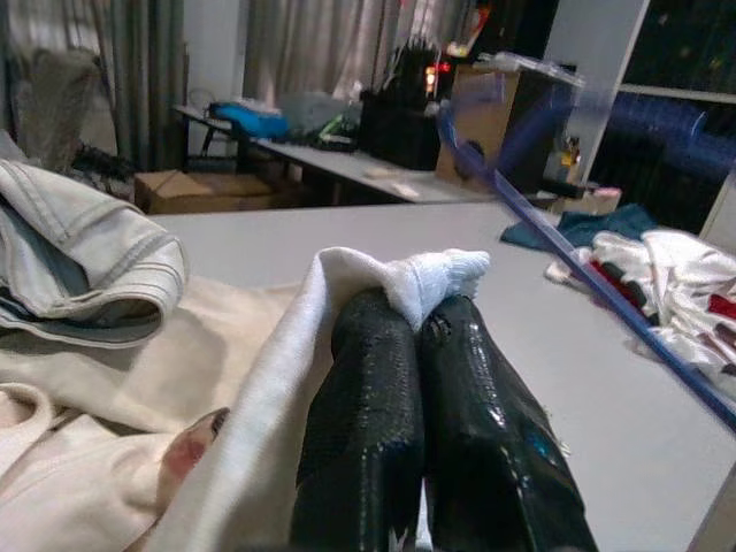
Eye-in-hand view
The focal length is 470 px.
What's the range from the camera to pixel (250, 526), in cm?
7.2 cm
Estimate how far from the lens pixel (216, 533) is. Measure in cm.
6.9 cm
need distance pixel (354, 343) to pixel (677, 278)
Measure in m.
0.680 m
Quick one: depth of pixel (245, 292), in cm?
45.9 cm
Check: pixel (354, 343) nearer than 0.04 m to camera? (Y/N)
N
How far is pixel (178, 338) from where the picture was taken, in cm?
33.0 cm
